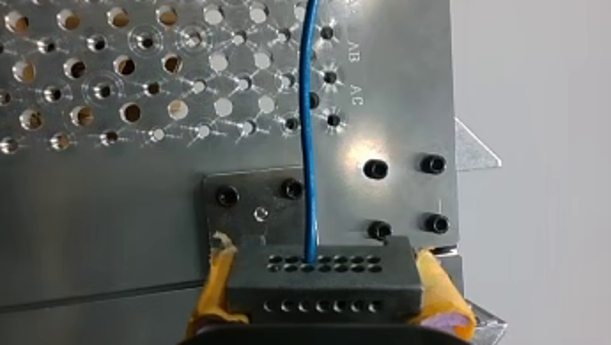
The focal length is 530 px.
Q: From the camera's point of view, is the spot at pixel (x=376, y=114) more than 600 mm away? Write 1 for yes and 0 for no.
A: 0
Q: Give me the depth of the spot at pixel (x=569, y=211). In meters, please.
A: About 0.309 m from the camera.
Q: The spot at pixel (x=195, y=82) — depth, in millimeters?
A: The camera is 241 mm from the spot at pixel (x=195, y=82).
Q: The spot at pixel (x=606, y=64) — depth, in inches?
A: The depth is 12.0 in.
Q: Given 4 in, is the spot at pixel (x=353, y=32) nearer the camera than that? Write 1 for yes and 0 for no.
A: 0
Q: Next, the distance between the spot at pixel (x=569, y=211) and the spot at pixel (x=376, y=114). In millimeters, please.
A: The distance is about 140 mm.
